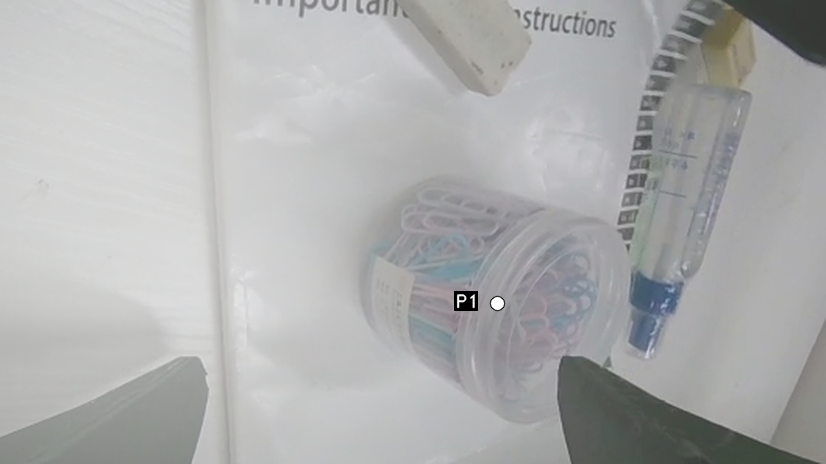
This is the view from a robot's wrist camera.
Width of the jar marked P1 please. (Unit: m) 0.05 metres.
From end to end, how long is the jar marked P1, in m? 0.08 metres.
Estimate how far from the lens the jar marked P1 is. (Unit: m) 0.15 metres.
